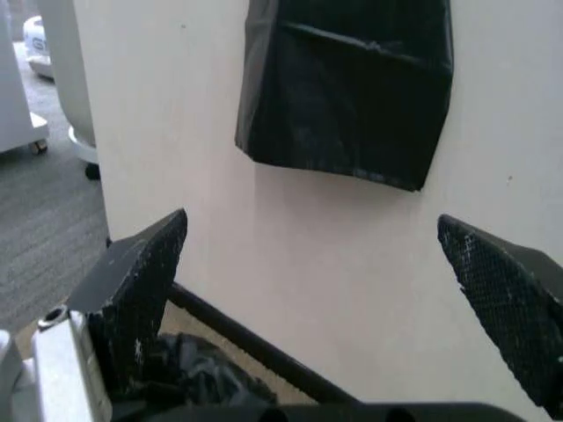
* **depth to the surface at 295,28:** 31.0 cm
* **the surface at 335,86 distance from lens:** 33.6 cm
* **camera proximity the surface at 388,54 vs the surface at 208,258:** the surface at 388,54
